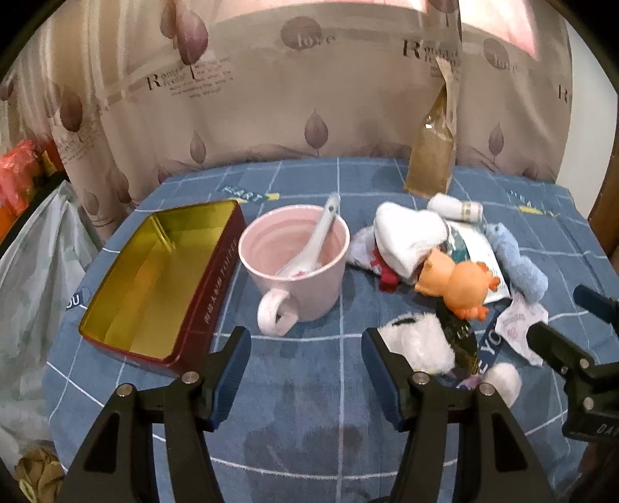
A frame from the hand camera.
A straight line from the pink mug near 314,294 to the point at 325,229 would be 2.5 in long.
Measured from the camera, the pink mug near 314,294 is 7.5 in away.
Looking at the point at 439,337 and the point at 236,146, what sits nearer the lens is the point at 439,337.
In camera coordinates, the point at 178,120 has a depth of 16.7 in.
The point at 448,354 has a depth from the camera of 6.1 in.
From the lens, the point at 289,348 is about 8.3 in away.
From the lens, the point at 477,429 is about 1.8 in away.
